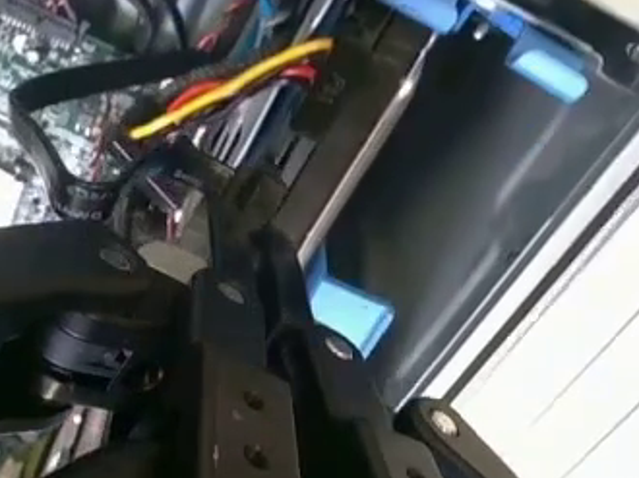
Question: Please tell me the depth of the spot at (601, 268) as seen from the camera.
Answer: That's 15 in.

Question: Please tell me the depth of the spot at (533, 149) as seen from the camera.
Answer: That's 8 in.

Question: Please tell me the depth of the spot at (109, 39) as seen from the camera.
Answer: That's 12 in.

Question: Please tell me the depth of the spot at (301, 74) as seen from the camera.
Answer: That's 7 in.

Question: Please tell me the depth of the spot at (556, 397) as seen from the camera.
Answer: That's 17 in.

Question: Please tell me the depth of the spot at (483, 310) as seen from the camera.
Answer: That's 8 in.

